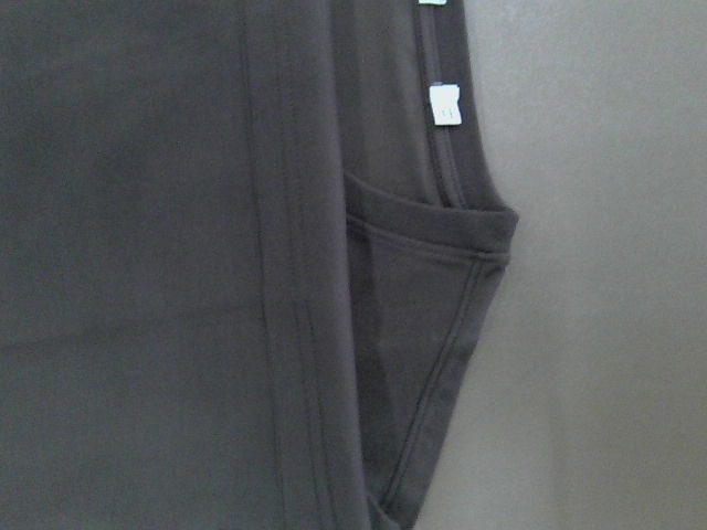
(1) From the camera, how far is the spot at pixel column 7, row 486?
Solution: around 0.224 m
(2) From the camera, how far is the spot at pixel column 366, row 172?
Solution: around 0.231 m
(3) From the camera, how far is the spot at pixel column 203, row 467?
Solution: around 0.222 m
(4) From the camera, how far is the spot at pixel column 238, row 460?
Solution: around 0.222 m
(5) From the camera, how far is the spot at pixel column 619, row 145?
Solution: around 0.231 m
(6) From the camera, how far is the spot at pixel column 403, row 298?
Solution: around 0.225 m
